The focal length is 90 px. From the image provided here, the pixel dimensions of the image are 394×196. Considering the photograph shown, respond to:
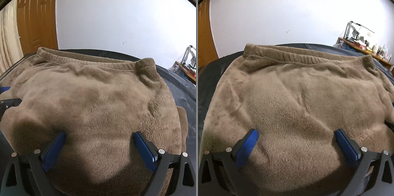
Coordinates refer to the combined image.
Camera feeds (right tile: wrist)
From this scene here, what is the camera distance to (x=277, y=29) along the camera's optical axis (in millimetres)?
1105

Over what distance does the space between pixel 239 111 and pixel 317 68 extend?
161 millimetres

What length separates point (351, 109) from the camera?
11.1cm

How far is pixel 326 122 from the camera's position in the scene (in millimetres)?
106

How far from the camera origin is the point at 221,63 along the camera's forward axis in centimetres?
23.7

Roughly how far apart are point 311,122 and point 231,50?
1.709 metres

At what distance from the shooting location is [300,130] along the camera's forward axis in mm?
100

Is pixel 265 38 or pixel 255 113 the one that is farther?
pixel 265 38

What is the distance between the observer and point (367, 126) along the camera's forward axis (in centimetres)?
9.2

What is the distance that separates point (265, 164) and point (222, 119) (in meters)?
0.082

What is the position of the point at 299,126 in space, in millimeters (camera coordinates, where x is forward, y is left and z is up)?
(102, -3, -32)

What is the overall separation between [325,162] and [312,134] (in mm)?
35

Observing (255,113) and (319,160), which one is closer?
(319,160)

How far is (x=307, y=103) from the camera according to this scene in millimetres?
122

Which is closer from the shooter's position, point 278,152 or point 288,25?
point 278,152

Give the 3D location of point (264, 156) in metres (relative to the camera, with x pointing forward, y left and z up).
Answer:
(0.081, 0.035, -0.063)

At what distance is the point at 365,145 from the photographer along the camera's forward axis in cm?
7.9
